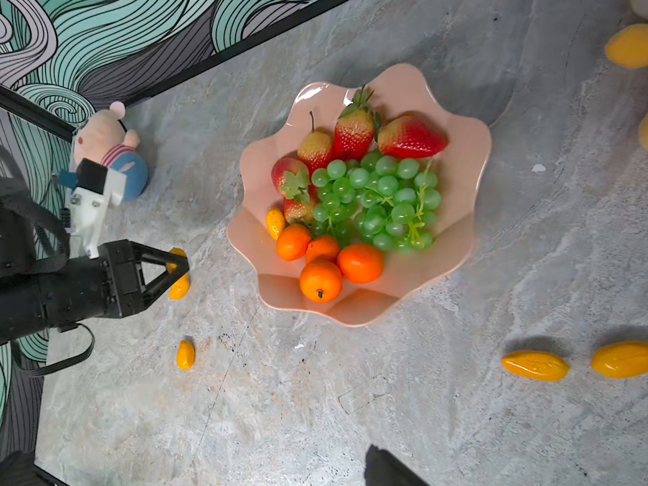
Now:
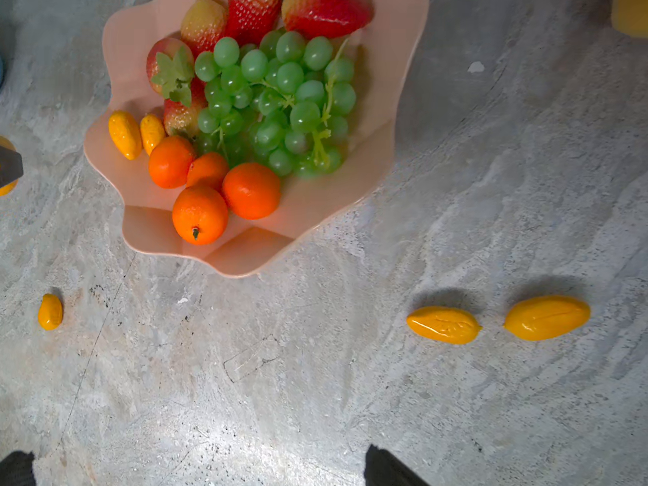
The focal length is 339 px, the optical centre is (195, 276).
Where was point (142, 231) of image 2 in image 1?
[274, 293]
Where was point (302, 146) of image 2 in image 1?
[400, 231]
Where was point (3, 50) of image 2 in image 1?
[147, 162]
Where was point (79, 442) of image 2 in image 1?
[208, 465]
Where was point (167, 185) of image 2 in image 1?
[290, 259]
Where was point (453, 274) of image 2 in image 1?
[539, 324]
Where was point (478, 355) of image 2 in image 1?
[571, 391]
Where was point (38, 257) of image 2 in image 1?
[173, 312]
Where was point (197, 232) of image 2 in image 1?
[321, 293]
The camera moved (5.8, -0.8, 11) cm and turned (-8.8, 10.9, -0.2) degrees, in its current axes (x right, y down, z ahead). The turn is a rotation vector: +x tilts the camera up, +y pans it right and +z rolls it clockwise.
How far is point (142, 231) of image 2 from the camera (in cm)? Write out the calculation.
Match in image 1: (274, 293)
Lens distortion: small
With the camera's turn undone = (274, 293) rotated by (8.8, -10.9, 0.2) degrees = (208, 241)
Disparity in x = 208 - 142 = 66 px
Pixels from centre = 208 - 195 = 13 px
Depth = (focal length * move right - pixels from centre * move ahead) / disparity = (339 * 5.8 - 13 * 11) / 66 = (1966.2 - 143) / 66 = 1823.2 / 66 = 27.6 cm
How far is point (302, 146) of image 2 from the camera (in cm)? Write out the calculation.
Match in image 1: (400, 231)
Lens distortion: small, but non-square pixels can throw off triangulation
Depth by eye: about 23.1 cm
